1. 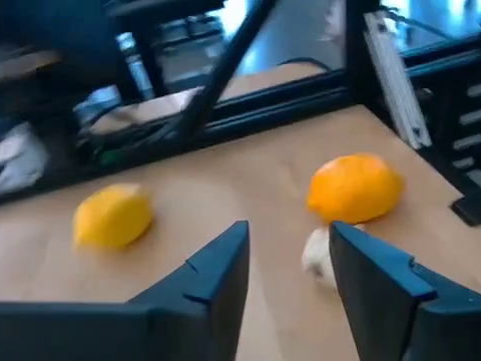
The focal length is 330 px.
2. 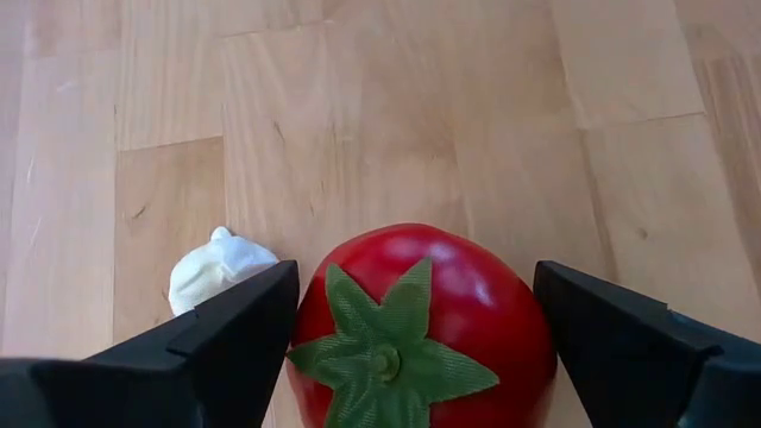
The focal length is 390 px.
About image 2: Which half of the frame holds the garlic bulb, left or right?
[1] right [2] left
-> [2]
